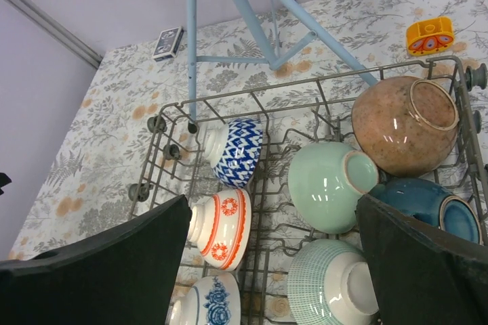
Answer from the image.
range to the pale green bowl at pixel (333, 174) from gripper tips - 18.6 cm.
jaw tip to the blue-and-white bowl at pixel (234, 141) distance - 26.4 cm.
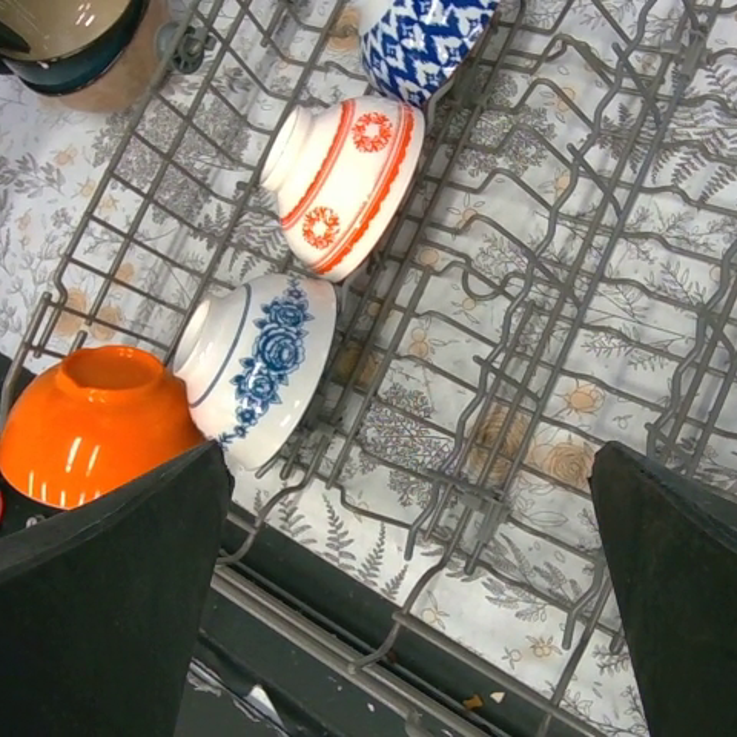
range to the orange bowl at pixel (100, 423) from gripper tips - 25.9 cm.
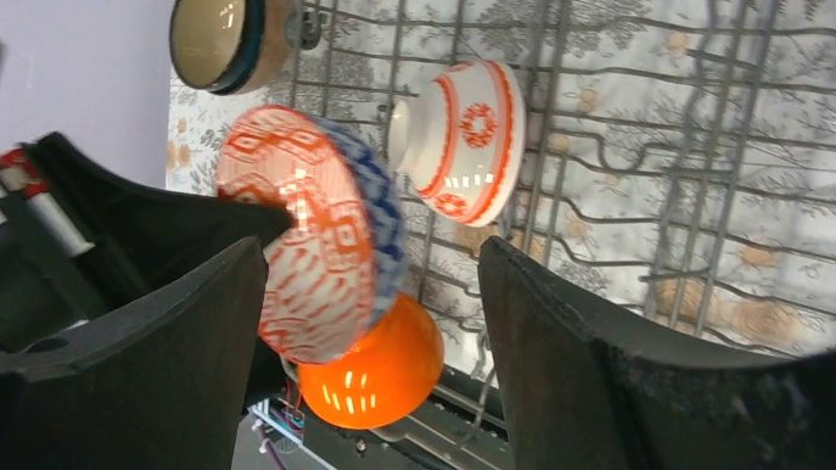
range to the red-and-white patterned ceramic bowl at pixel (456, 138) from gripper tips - 17.8 cm.
